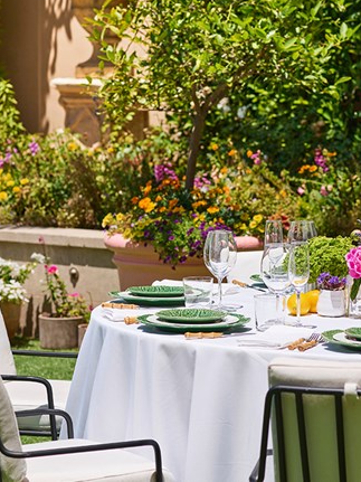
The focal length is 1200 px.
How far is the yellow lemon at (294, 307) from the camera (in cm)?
445.3
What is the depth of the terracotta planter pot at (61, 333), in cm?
836.7
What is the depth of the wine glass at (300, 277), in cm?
409.0
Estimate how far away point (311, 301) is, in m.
4.500
